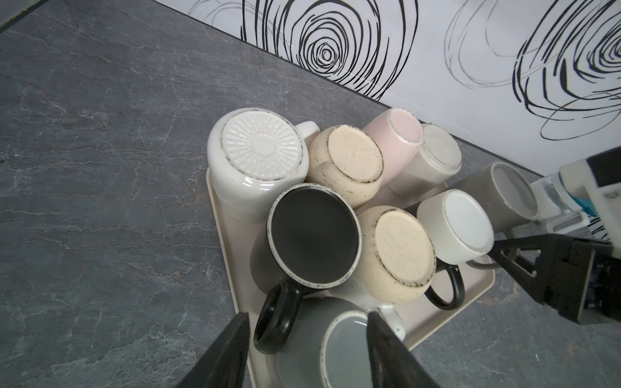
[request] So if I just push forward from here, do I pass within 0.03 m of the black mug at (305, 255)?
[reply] yep
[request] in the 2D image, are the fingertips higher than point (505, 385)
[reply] yep
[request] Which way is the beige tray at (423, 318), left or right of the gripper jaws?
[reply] right
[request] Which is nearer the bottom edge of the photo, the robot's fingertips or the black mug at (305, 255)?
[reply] the robot's fingertips
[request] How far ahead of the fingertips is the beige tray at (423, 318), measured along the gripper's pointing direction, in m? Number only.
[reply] 0.120
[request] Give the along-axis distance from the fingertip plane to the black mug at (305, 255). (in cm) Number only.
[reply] 6.3
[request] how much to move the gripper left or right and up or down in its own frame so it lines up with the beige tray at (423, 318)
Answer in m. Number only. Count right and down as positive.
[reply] [0.150, 0.166]
